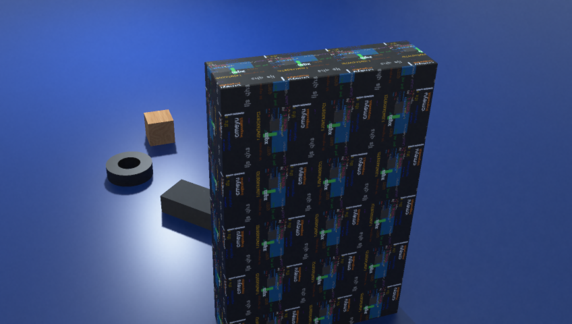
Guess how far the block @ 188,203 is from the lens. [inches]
32.7 inches.
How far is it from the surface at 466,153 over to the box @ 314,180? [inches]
19.9 inches.
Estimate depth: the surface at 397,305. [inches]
27.7 inches.
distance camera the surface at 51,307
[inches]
27.7 inches.
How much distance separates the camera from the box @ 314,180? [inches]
22.7 inches.
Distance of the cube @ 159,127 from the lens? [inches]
39.0 inches.
